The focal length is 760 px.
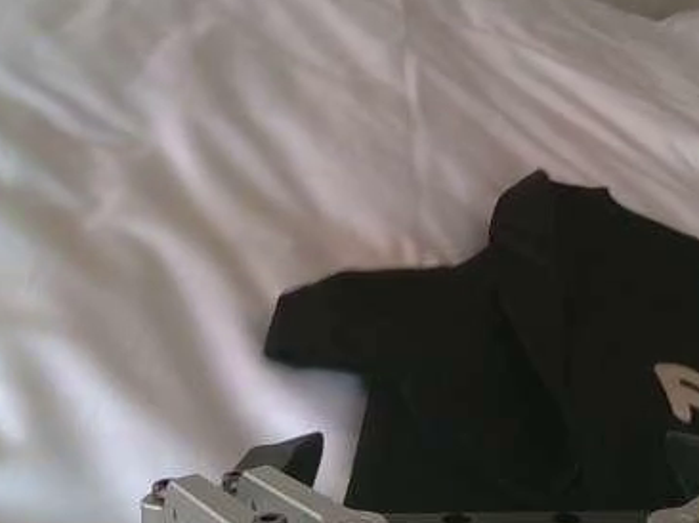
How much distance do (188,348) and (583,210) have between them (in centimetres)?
33.9

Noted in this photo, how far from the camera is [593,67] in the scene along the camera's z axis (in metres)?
0.908

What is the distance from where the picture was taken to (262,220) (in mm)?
448

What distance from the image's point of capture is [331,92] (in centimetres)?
63.3

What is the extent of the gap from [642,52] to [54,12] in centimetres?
86.3

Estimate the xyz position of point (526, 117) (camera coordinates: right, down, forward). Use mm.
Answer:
(173, -141, 726)

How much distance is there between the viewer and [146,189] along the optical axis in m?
0.442

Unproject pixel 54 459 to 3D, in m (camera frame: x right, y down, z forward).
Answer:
(-0.101, 0.068, 0.274)

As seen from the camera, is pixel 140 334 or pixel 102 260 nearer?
pixel 140 334

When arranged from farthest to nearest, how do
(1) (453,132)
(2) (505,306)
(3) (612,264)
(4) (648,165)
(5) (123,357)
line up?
1. (4) (648,165)
2. (1) (453,132)
3. (3) (612,264)
4. (2) (505,306)
5. (5) (123,357)

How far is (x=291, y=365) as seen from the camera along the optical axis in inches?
13.34

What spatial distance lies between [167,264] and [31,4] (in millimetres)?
360

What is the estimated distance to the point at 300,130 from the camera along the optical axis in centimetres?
55.5

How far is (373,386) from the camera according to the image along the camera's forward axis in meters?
0.328

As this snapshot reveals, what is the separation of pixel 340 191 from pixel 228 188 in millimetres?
74

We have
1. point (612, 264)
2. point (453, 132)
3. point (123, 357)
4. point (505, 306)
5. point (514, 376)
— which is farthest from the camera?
point (453, 132)

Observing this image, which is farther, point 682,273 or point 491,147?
point 491,147

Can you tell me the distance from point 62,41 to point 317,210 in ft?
0.806

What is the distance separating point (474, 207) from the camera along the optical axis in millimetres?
534

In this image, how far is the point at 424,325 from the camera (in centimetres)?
35.8

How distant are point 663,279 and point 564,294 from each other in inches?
4.80

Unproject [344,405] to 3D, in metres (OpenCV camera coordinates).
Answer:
(-0.001, 0.062, 0.327)
